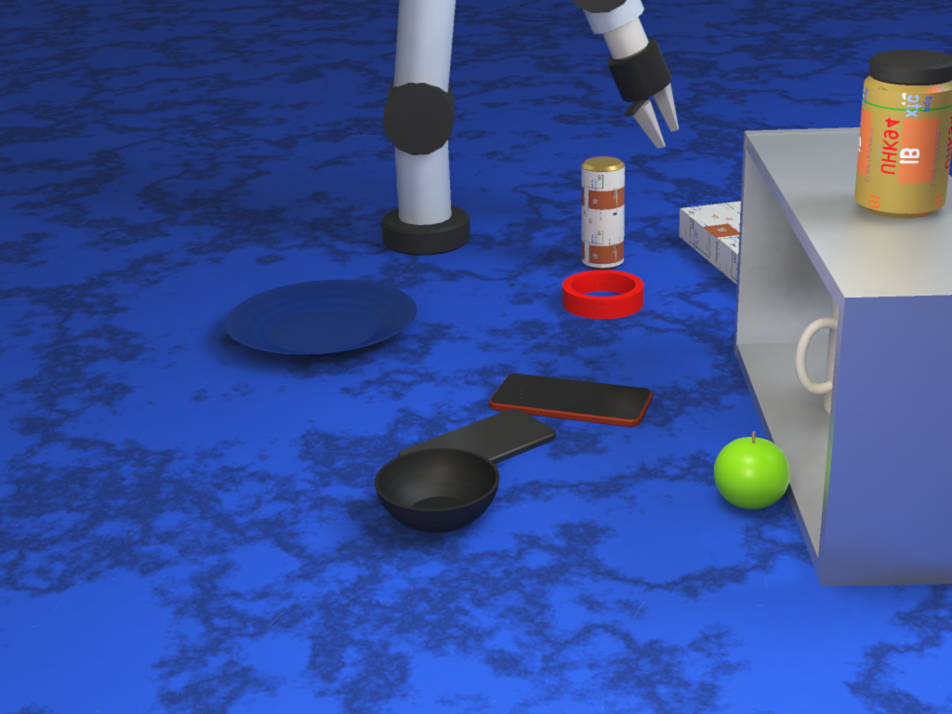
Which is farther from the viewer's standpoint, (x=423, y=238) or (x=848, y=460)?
(x=423, y=238)

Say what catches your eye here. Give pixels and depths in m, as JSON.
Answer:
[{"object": "jar", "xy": [905, 134], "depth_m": 1.060}, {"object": "bowl", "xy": [437, 488], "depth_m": 1.188}]

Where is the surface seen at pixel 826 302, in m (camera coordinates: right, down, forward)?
(0.368, -0.057, 1.408)

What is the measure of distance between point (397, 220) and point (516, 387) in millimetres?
484

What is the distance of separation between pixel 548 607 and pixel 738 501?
0.207 meters

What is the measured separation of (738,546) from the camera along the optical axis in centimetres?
110.2

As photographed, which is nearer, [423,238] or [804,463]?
[804,463]

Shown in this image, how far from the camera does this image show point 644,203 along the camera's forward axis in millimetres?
1918

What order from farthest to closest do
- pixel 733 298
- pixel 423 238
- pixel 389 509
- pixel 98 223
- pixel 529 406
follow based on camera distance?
1. pixel 98 223
2. pixel 423 238
3. pixel 733 298
4. pixel 529 406
5. pixel 389 509

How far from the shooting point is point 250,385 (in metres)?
1.416

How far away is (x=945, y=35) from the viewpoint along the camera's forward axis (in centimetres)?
286.8

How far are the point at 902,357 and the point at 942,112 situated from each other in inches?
8.74

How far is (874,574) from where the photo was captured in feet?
3.414

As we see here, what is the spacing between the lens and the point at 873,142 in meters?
1.079

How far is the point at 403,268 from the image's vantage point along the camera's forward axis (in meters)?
1.716

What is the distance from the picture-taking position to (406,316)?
1.522 metres

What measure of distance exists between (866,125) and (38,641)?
0.766 m

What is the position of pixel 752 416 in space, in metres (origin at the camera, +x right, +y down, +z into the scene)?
(0.270, 0.059, 1.309)
